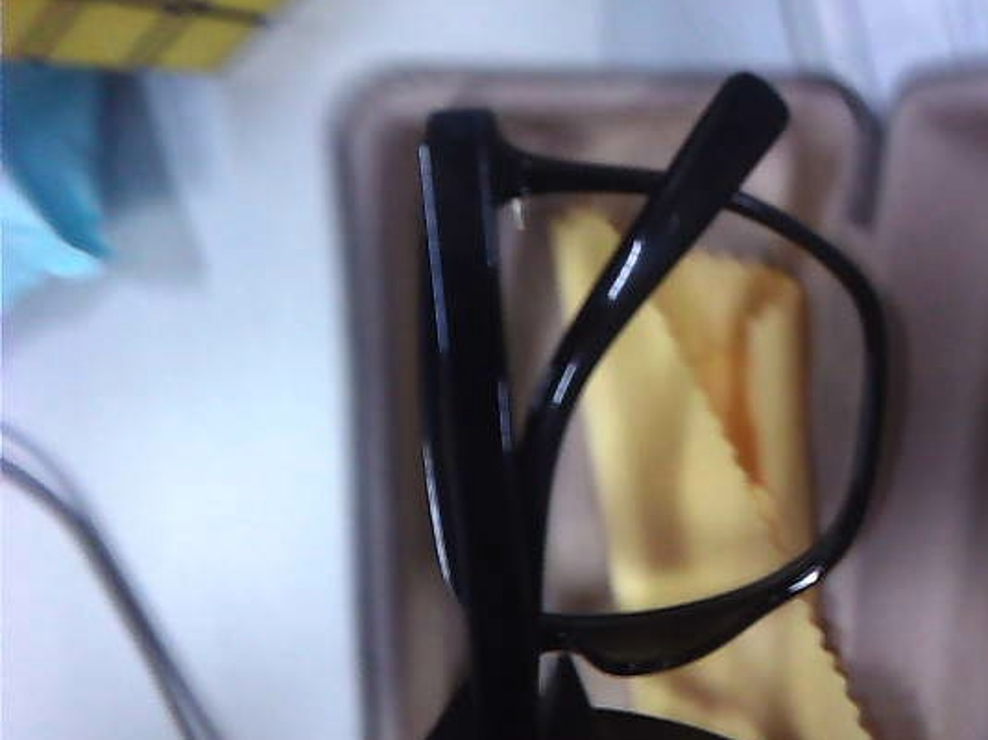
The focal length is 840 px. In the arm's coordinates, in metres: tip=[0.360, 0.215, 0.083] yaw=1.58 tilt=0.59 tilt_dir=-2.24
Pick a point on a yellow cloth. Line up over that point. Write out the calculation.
Yellow cloth: at (693, 449)
Going straight down, the gripper lands at: (586, 604)
Error right in the picture ≈ 0.010 m
Error up in the picture ≈ 0.020 m
Picture right, in the arm's axes = (cos(yaw), sin(yaw)) = (cos(1.58), sin(1.58)) = (-0.009, 1.000)
Picture up, in the arm's axes = (-sin(yaw), cos(yaw)) = (-1.000, -0.009)
Move = error right × picture right + error up × picture up = 0.010 × (-0.009, 1.000) + 0.020 × (-1.000, -0.009) = (-0.020, 0.010) m
Target = tip + move = (0.360, 0.215) + (-0.020, 0.010) = (0.340, 0.225) m
Distance to move = √((-0.020)² + 0.010²) = 0.022 m
Already lined up (within 0.02 m)? 0.022 ≥ 0.02, so no
